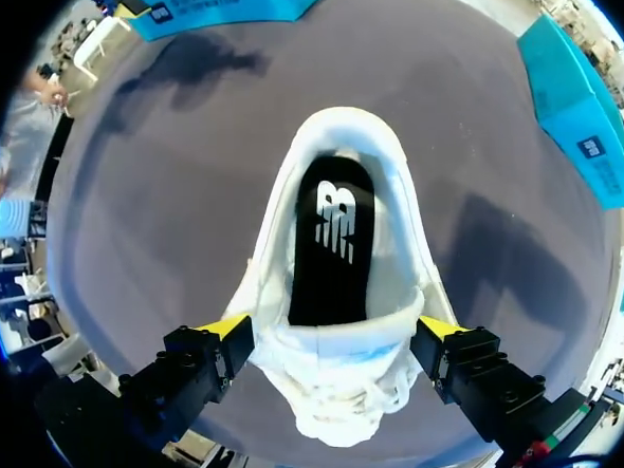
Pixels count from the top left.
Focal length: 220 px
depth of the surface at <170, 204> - 21.6 cm
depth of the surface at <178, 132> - 21.8 cm
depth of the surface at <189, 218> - 21.3 cm
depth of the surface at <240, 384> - 20.6 cm
